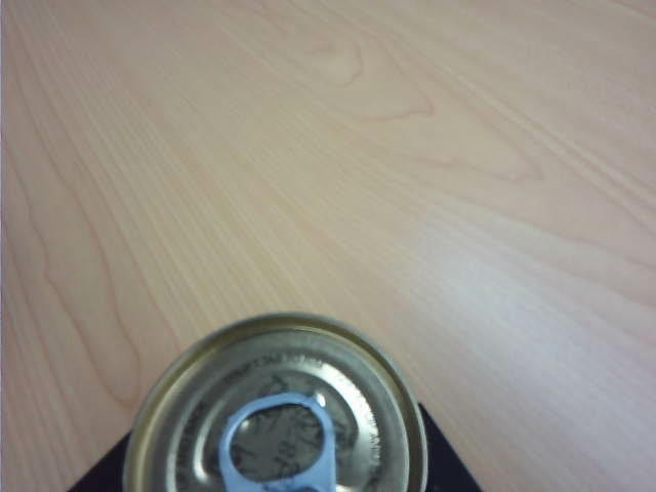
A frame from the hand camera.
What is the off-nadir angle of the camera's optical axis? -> ~37°
